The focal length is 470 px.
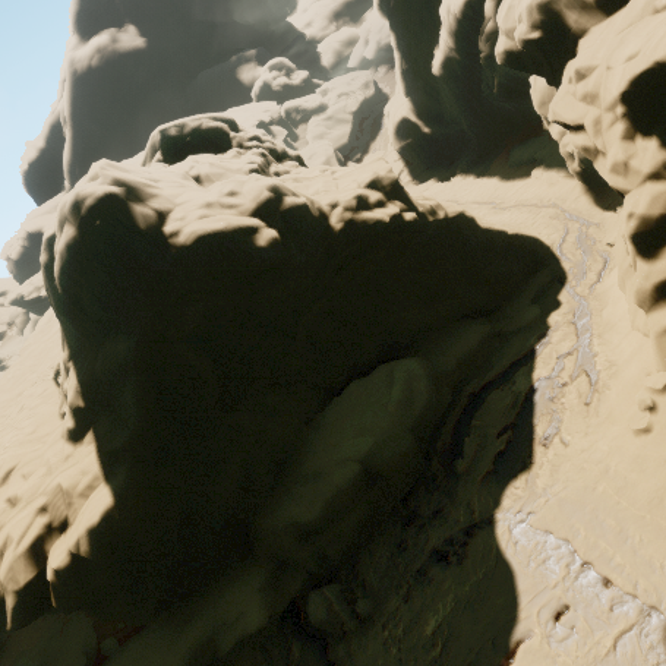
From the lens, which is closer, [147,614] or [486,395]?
[147,614]

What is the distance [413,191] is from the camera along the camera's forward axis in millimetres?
39939

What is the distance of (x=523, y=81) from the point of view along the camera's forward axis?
25.8 metres

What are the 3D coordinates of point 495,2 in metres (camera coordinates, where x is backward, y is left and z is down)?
(-23.88, -8.29, -16.87)

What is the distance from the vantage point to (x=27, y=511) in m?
12.3

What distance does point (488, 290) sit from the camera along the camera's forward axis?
57.9 ft

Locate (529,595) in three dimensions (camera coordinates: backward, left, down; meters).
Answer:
(-9.47, -4.00, 5.35)

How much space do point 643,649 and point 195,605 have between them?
10.4m

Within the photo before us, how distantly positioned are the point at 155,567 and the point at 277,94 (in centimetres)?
6504

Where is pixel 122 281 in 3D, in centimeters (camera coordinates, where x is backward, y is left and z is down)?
(-1130, 505, -122)

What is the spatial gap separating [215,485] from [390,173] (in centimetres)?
1150

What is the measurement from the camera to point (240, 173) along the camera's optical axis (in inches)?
619

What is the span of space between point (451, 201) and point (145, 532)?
28.8m

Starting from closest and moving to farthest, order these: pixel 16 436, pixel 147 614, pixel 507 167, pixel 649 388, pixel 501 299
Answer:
pixel 649 388 → pixel 147 614 → pixel 16 436 → pixel 501 299 → pixel 507 167

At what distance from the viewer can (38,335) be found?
24748 millimetres

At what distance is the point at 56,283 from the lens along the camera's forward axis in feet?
40.5

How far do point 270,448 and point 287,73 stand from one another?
6625cm

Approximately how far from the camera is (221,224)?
11372 millimetres

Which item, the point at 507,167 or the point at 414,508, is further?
the point at 507,167

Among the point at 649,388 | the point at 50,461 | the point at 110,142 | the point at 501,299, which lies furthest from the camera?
the point at 110,142

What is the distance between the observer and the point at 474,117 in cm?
3291

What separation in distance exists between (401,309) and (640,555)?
33.5ft
